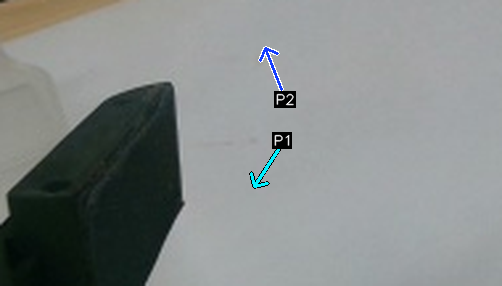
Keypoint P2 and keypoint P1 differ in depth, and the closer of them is keypoint P1.
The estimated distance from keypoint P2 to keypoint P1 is 11.1 cm.
